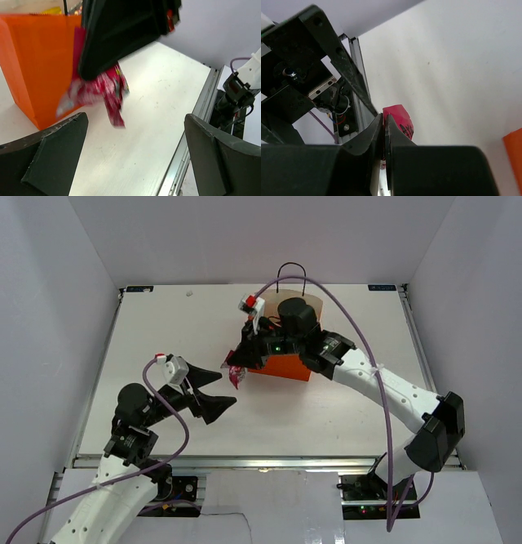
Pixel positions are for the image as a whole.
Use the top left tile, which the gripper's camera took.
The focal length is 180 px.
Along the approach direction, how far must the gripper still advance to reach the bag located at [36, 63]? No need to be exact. 13 cm.
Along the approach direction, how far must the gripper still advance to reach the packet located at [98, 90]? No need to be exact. 2 cm.
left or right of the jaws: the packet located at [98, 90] Left.
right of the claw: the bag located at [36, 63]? No.
